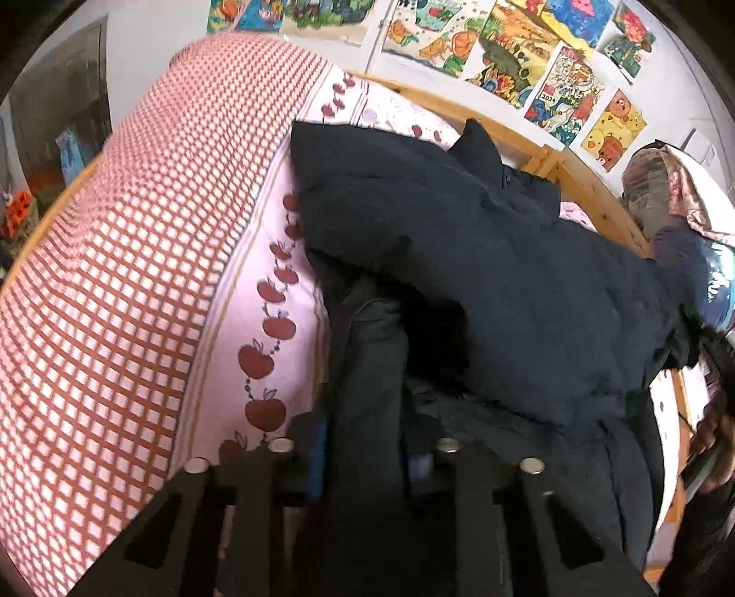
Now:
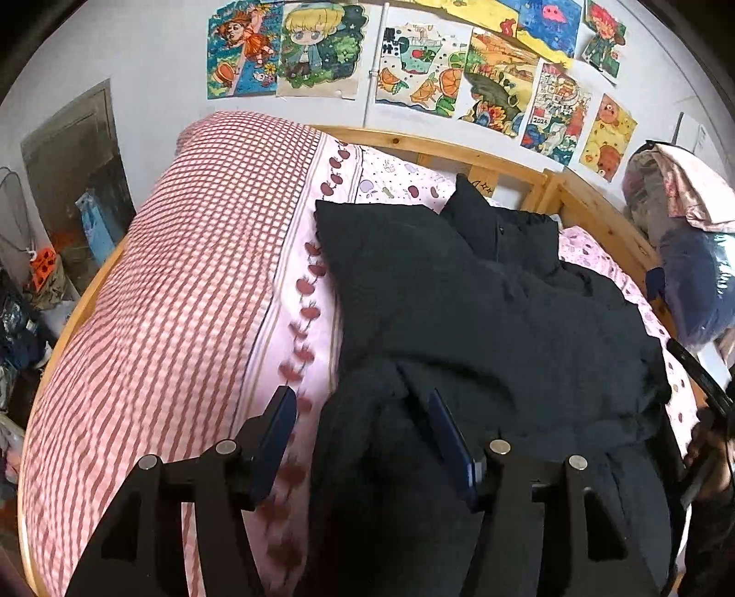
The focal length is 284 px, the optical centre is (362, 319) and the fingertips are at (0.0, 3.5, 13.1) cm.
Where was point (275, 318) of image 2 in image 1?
[256, 233]
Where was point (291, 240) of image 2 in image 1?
[282, 154]
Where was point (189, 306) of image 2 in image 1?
[159, 208]
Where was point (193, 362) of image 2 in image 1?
[154, 273]
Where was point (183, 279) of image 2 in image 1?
[156, 181]
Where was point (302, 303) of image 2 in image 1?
[289, 220]
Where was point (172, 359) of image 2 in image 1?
[130, 268]
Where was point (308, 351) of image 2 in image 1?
[292, 272]
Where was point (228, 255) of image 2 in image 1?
[210, 162]
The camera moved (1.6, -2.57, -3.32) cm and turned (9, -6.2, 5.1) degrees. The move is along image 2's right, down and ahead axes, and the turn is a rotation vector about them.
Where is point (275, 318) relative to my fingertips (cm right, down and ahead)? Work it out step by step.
In image 1: (256, 233)
Lens distortion: too large to triangulate
Depth by eye ≈ 22.8 cm
Right of the camera ≈ -7.2 cm
Down from the camera ≈ 0.0 cm
Offset = (right, down, depth) - fingertips = (-7.2, 0.0, 22.8) - (0.0, 3.5, 13.1) = (-7.2, -3.5, 9.7) cm
Is that point where the fingertips would close? no
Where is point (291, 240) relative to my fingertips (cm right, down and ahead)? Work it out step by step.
In image 1: (282, 154)
Lens distortion: too large to triangulate
Depth by eye ≈ 27.7 cm
Right of the camera ≈ -7.4 cm
Down from the camera ≈ -8.1 cm
Offset = (right, down, depth) - fingertips = (-7.4, -8.1, 27.7) - (0.0, 3.5, 13.1) = (-7.4, -11.6, 14.6) cm
Is that point where the fingertips would close? no
